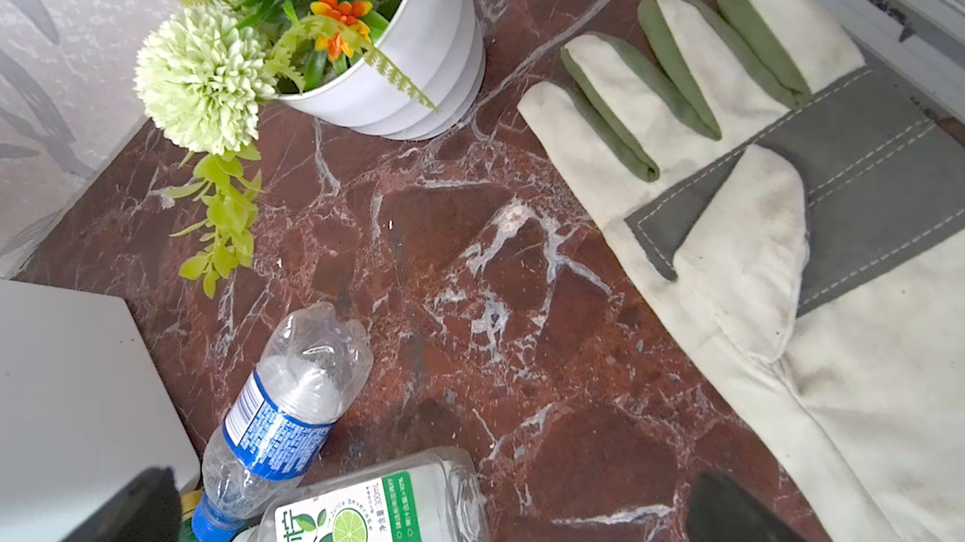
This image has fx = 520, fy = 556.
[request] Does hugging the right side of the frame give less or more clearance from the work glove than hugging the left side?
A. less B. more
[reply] A
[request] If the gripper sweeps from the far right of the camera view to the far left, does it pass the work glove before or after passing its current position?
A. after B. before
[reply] B
